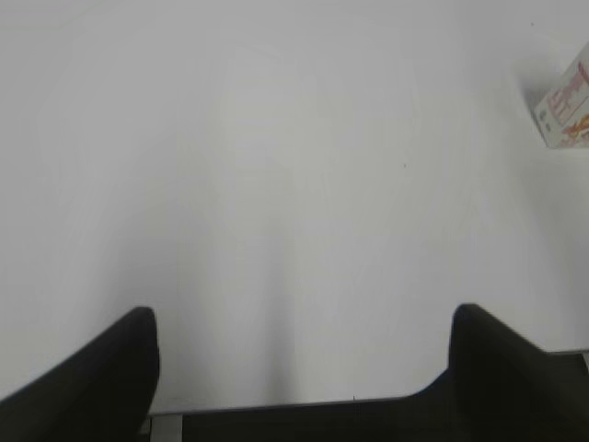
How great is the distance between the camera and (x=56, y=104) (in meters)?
0.390

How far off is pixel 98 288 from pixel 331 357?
163 millimetres

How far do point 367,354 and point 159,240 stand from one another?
165 millimetres

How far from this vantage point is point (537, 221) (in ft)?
1.167

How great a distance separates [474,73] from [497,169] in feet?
0.386

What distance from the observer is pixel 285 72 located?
429mm

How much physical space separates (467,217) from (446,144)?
7.4cm

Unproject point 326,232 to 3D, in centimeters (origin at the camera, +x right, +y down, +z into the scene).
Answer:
(2.2, 1.8, 33.8)

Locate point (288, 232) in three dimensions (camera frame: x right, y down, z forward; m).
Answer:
(-0.007, 0.018, 0.336)

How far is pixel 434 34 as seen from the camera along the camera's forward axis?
0.472 metres

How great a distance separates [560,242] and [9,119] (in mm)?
451

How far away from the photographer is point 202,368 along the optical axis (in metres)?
0.285

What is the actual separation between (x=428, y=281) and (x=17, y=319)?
0.907 feet

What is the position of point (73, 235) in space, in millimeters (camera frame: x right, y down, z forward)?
(-160, 19, 326)

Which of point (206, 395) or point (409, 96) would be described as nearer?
point (206, 395)

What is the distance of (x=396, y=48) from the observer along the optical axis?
0.457 meters

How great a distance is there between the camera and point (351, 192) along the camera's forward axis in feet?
1.179

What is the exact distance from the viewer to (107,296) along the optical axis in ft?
1.001

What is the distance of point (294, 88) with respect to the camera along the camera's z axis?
418 millimetres

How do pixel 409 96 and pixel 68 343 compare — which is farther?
pixel 409 96
